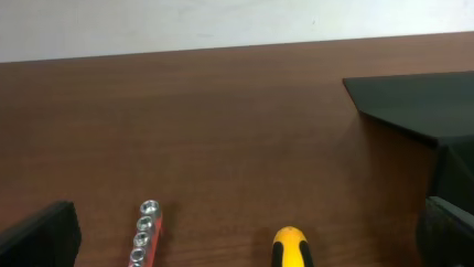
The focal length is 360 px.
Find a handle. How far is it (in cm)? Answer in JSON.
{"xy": [291, 260], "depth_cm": 23.4}
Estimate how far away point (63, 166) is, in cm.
36.7
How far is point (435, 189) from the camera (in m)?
0.270
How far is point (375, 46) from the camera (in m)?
0.592
